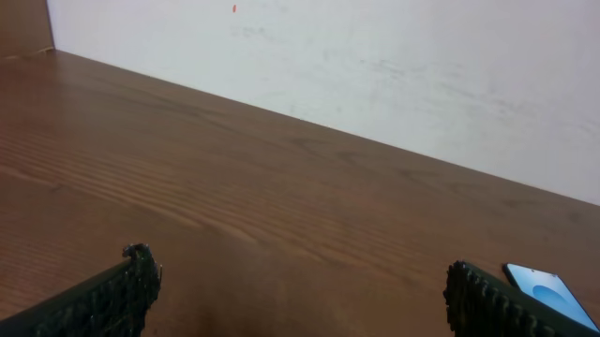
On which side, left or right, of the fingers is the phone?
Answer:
Right
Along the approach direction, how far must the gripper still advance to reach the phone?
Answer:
19.4 cm
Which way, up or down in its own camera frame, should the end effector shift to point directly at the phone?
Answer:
Down
